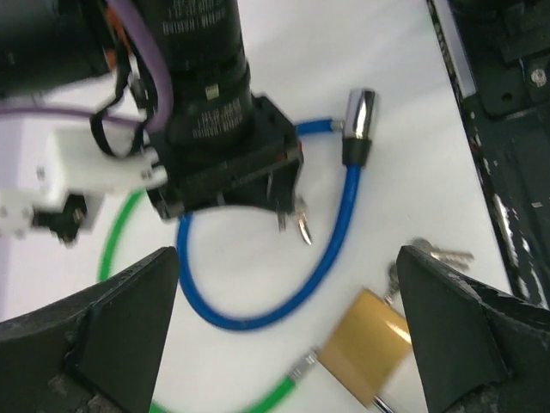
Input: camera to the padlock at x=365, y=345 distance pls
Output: 255 millimeters
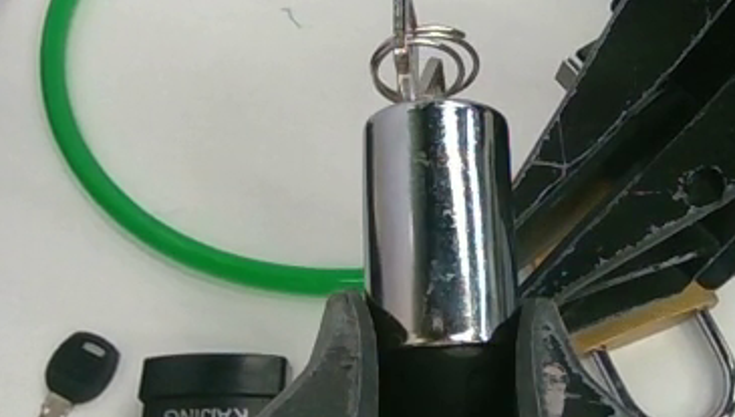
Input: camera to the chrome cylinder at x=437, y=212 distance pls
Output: 132 millimeters
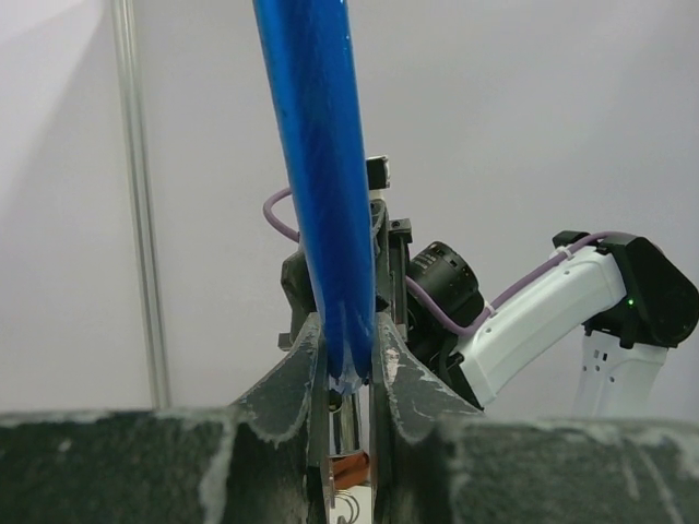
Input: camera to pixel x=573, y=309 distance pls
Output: 420 millimeters
